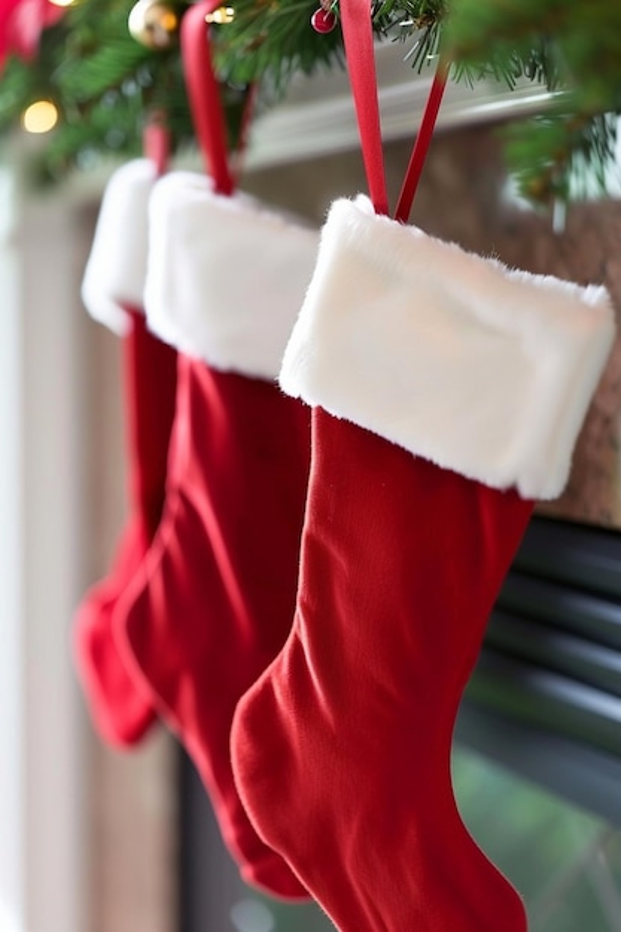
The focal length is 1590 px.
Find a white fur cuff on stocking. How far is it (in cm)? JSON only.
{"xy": [447, 350], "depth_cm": 84.8}
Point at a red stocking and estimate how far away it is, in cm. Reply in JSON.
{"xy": [222, 484], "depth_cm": 106.2}
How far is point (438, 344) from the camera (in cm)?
84.9
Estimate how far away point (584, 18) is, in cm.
74.3
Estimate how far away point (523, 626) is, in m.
1.045
